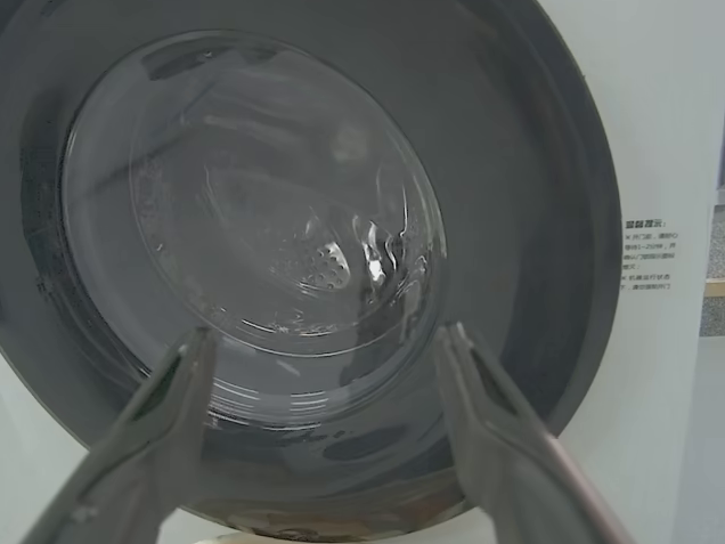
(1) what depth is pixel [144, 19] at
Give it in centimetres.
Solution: It's about 35.4cm away.
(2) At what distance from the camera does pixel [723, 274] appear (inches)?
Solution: Pixel [723, 274] sits about 41.3in away.
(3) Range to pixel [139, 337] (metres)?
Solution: Looks like 0.491m.
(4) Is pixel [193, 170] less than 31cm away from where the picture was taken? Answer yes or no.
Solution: no
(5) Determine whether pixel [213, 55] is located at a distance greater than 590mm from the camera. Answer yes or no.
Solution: no
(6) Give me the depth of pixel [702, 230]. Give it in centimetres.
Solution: 35.2cm.
